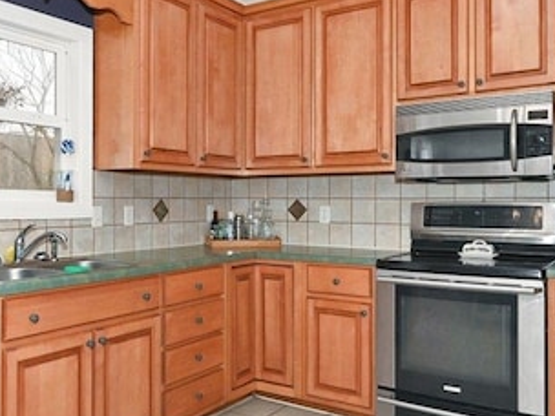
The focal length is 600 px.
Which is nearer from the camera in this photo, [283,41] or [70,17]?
[70,17]

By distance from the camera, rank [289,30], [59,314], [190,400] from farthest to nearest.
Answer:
[289,30] → [190,400] → [59,314]

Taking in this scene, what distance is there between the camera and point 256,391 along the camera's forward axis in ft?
11.4

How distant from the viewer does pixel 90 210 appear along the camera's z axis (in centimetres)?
308

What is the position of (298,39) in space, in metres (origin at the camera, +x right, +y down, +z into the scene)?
(0.11, -1.00, 3.57)

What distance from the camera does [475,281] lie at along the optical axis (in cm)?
280

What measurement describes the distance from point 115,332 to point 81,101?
129 centimetres

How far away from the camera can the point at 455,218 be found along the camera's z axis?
334 cm

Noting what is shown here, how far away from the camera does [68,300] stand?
2247 millimetres

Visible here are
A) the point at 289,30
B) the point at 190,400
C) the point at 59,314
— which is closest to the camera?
the point at 59,314

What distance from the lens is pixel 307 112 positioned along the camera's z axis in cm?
353

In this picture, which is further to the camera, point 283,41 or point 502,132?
point 283,41

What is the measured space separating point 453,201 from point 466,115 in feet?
1.78

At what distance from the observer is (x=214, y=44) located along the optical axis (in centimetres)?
350

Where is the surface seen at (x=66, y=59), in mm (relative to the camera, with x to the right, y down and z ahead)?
(-1110, -780, 3035)

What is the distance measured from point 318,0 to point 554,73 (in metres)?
1.32

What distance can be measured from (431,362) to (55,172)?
6.82ft

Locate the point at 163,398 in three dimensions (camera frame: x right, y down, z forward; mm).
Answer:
(-545, 902, 2778)

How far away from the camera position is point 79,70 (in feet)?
10.0

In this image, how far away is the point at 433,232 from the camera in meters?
3.41

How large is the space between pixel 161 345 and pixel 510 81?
209 cm

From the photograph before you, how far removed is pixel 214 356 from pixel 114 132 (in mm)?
1293
